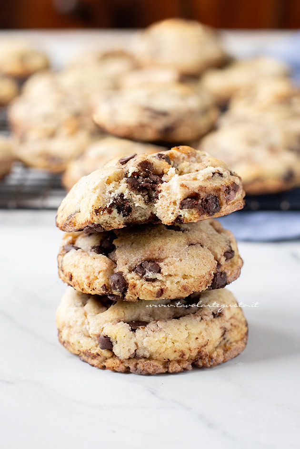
Estimate the actual length of the blurred background cookie at x=156, y=113. Answer in a sentence.
That's around 8.0 cm.
How long is the top cookie at x=152, y=192 in reality? Tell me briefly.
7.3 cm, roughly.
Along its longest axis, how long is the bottom cookie at x=152, y=332? Answer in a sentence.
I make the bottom cookie at x=152, y=332 about 7.9 cm.
